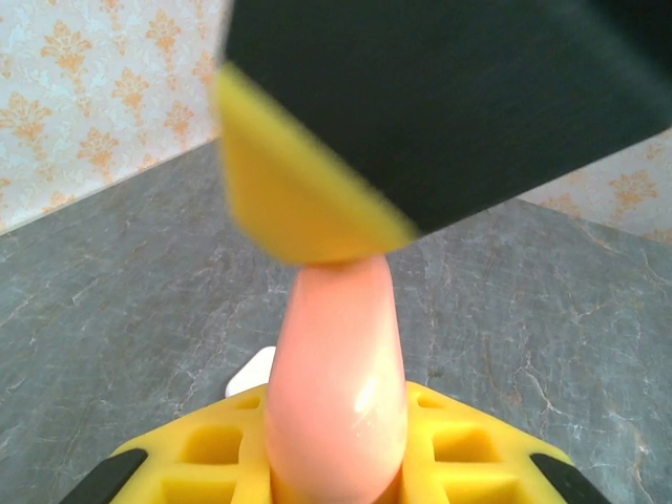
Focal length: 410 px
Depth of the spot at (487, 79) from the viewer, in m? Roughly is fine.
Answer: I'd estimate 0.05 m.
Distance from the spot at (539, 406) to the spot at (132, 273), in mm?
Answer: Somewhere around 393 mm.
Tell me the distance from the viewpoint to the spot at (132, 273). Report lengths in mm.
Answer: About 419 mm.
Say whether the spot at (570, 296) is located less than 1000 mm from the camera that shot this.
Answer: yes
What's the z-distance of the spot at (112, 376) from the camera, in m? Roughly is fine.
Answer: 0.32 m or so.
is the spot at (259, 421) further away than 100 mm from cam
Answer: no
